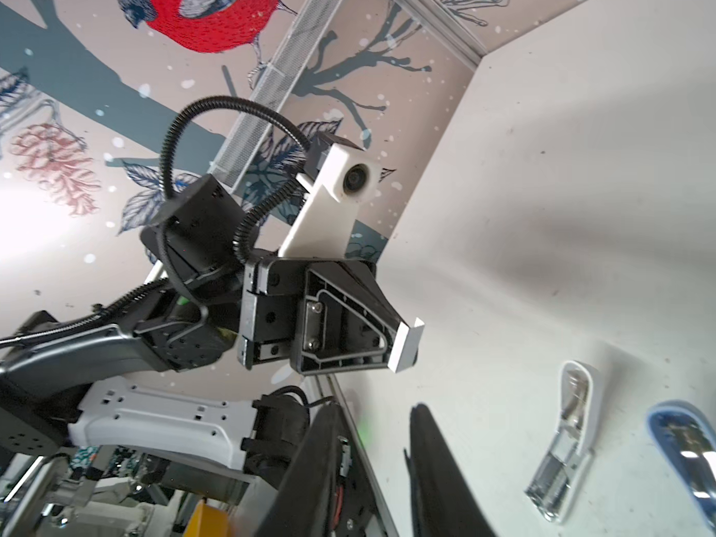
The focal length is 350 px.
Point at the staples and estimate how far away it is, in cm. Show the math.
Pixel: (406, 344)
Edge pixels: (399, 371), (411, 326)
Apparent span = √((411 − 399)² + (371 − 326)²) = 47 px
Actual span ≈ 2.2 cm
Depth = focal length × actual span ÷ apparent span = 350 × 2.2 ÷ 47 = 16.4 cm
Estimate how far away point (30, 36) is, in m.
0.592
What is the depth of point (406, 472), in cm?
39.6
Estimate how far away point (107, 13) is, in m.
0.621
